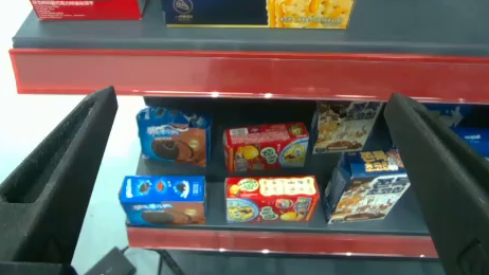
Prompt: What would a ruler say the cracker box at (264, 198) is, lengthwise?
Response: I make the cracker box at (264, 198) about 143 mm.

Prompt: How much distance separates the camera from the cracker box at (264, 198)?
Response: Somewhere near 541 mm.

